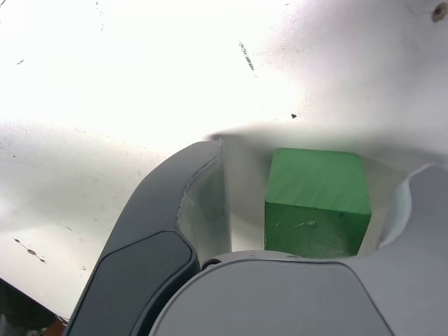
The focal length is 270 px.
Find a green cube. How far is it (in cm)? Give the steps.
Position in the image: (318, 200)
Endpoints: (264, 200), (370, 207)
Span in pixels = √((370 - 264)² + (207 - 200)²) = 106 px
Physical span ≈ 3.9 cm
Depth = focal length × physical span / span in pixels = 270 × 3.9 / 106 = 9.9 cm
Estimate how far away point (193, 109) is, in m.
0.137
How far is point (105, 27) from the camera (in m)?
0.122
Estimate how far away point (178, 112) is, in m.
0.140
